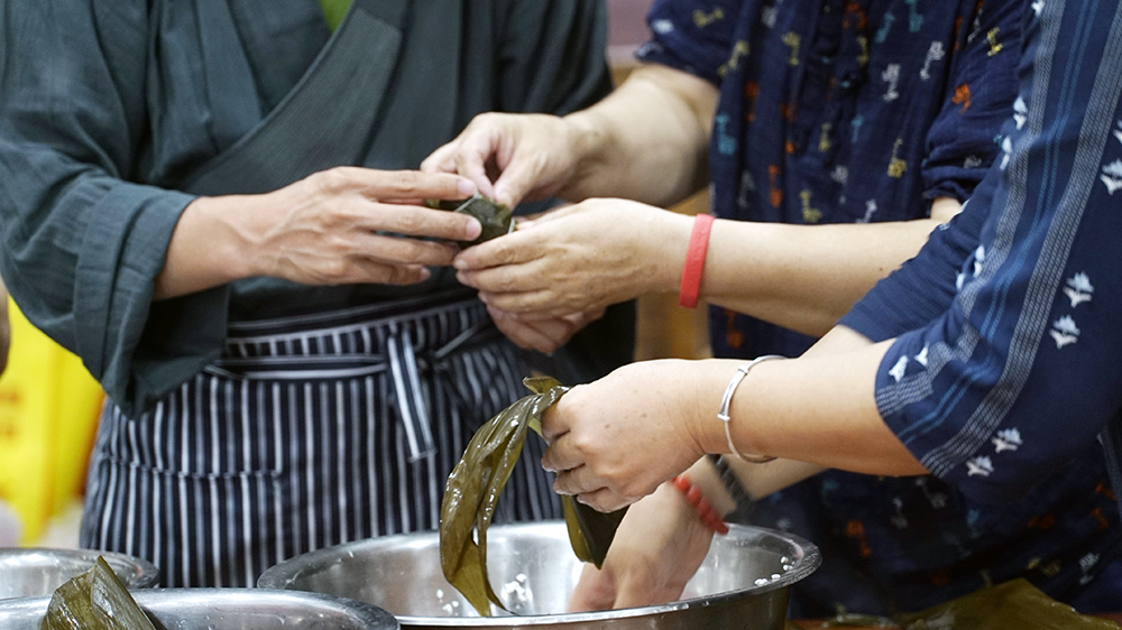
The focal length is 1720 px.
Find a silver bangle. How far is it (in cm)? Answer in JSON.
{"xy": [729, 400], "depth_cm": 100.8}
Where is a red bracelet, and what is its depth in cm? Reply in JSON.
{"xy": [695, 261], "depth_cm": 129.2}
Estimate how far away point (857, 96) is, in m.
1.37
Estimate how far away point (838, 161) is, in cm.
138.7
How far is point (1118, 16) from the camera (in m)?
0.91
